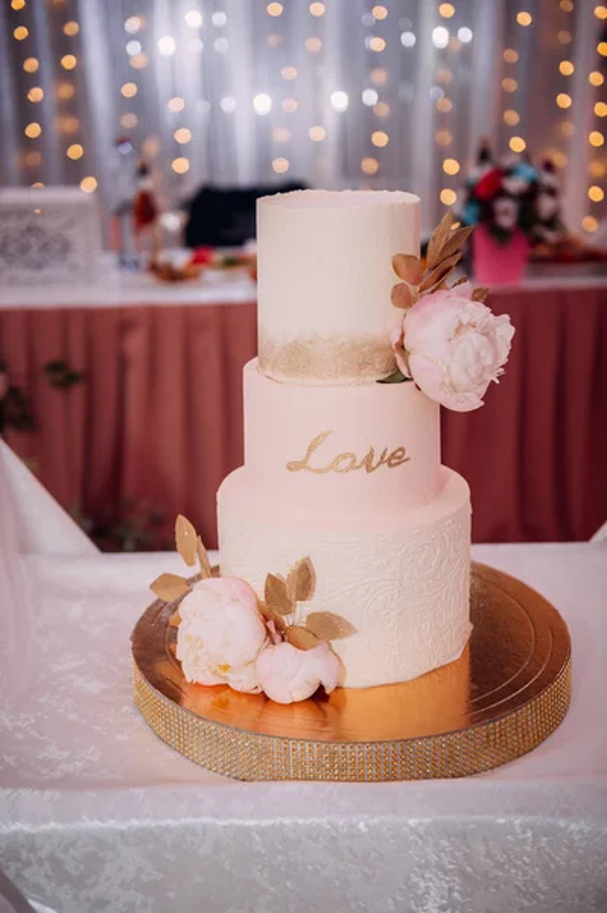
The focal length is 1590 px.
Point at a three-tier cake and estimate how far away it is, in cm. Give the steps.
Location: (346, 442)
Endpoints: (309, 190), (382, 683)
Size in pixels = √((382 - 309)² + (683 - 190)²) = 498 px
Physical size ≈ 46.2 cm
Depth = focal length · physical size / size in pixels = 1590 · 46.2 / 498 = 147.5 cm
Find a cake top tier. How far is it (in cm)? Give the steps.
Location: (330, 282)
Endpoints: (309, 382), (350, 190)
Size in pixels = √((350 - 309)² + (382 - 190)²) = 196 px
Physical size ≈ 17.9 cm
Depth = focal length · physical size / size in pixels = 1590 · 17.9 / 196 = 145.2 cm
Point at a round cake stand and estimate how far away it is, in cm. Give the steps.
Location: (379, 717)
Endpoints: (151, 726), (568, 680)
Size in pixels = √((568 - 151)² + (726 - 680)²) = 420 px
Physical size ≈ 37.6 cm
Depth = focal length · physical size / size in pixels = 1590 · 37.6 / 420 = 142.3 cm
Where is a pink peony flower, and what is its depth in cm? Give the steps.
Location: (452, 347)
Endpoints: (432, 294), (476, 408)
Size in pixels = √((476 - 432)² + (408 - 294)²) = 122 px
Physical size ≈ 10.8 cm
Depth = focal length · physical size / size in pixels = 1590 · 10.8 / 122 = 140.8 cm
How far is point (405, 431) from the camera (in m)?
1.484
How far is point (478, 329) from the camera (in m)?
1.393
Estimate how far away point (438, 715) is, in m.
1.413
